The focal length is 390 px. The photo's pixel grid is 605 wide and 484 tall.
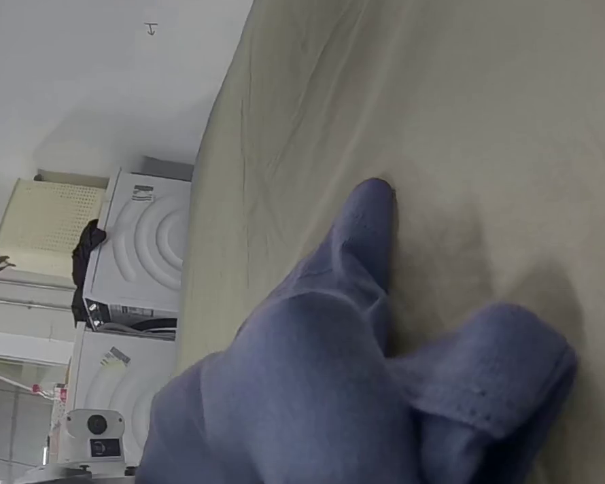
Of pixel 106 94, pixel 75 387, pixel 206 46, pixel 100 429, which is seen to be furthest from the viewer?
pixel 106 94

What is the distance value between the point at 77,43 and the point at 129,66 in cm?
19.2

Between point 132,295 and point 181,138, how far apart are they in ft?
2.12

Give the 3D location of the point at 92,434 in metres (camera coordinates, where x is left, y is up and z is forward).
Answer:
(0.144, -0.126, 0.214)

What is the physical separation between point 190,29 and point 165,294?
85.8 cm

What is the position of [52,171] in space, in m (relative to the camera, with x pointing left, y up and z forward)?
(1.131, 0.385, 1.548)

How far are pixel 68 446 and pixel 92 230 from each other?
4.106ft

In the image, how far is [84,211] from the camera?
4.903 ft

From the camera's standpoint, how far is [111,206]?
1326 mm

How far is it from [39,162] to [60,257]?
1.651 ft

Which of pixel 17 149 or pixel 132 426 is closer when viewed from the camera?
pixel 132 426

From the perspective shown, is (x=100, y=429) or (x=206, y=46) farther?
(x=206, y=46)

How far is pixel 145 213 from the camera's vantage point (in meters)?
1.36

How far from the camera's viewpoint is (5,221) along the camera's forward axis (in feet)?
4.36

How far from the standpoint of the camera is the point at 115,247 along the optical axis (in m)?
1.25

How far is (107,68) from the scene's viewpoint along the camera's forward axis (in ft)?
3.71

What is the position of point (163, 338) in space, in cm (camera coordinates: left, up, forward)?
(45.3, -30.5, 117.3)

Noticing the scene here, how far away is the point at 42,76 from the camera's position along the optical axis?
109.8cm

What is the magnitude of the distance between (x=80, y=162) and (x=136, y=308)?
2.651ft

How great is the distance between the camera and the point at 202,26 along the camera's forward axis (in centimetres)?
103.4

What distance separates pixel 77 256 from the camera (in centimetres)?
127.8

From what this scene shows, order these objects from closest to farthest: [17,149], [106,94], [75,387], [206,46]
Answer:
[75,387] < [206,46] < [106,94] < [17,149]

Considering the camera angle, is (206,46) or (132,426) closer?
(132,426)
